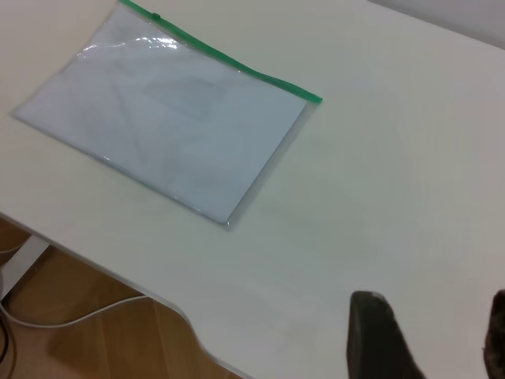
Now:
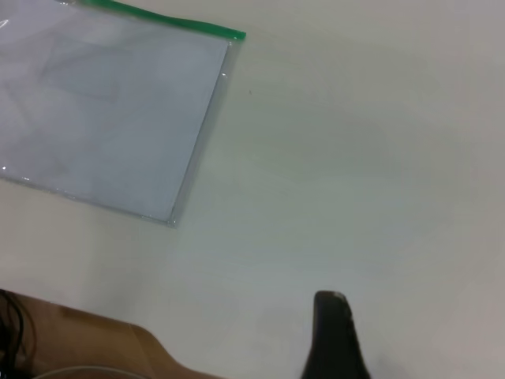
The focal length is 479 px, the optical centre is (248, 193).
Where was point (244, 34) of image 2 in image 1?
[321, 99]
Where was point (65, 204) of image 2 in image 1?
[137, 189]
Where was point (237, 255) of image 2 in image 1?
[279, 267]
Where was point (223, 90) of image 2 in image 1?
[294, 135]
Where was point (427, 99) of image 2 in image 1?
[469, 182]
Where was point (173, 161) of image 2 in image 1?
[239, 178]
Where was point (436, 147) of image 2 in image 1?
[473, 222]
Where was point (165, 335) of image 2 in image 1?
[199, 320]
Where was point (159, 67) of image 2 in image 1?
[244, 106]
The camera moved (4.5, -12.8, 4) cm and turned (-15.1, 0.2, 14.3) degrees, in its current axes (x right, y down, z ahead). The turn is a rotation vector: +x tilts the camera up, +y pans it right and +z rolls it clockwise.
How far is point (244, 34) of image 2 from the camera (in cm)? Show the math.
Same point in image 1: (321, 99)
Lens distortion: small
Corrected for the turn = (321, 99) rotated by (15.1, -0.2, -14.3) degrees = (282, -59)
Shift in y = -59 − 34 = -93 px
Pixels from centre = -59 − 193 = -252 px
Depth = (focal length × move down − pixels from centre × move ahead) / shift = (479 × (-12.8) − (-252) × 4) / (-93) = (-6131.2 − (-1008)) / (-93) = -5123.2 / (-93) = 55.1 cm
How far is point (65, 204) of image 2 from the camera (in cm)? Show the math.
Same point in image 1: (137, 189)
Lens distortion: small
Corrected for the turn = (137, 189) rotated by (15.1, -0.2, -14.3) degrees = (118, 90)
Shift in y = 90 − 204 = -114 px
Pixels from centre = 90 − 193 = -103 px
Depth = (focal length × move down − pixels from centre × move ahead) / shift = (479 × (-12.8) − (-103) × 4) / (-114) = (-6131.2 − (-412)) / (-114) = -5719.2 / (-114) = 50.2 cm
